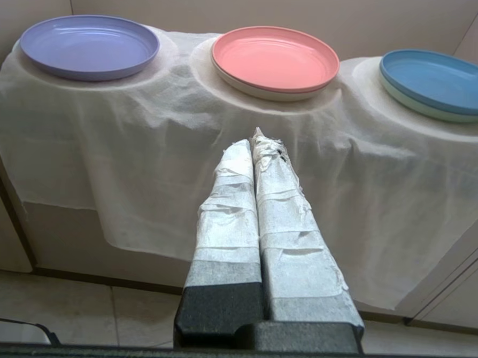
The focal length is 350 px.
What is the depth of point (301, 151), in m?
0.476
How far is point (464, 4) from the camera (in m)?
0.647
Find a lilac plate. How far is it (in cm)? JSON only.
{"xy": [85, 47], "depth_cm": 53.8}
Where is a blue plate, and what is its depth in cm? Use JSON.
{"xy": [442, 80], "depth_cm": 58.0}
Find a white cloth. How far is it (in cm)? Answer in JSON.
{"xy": [112, 146], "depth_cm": 47.8}
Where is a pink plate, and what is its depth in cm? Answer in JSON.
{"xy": [271, 56], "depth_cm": 56.5}
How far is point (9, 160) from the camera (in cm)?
51.2
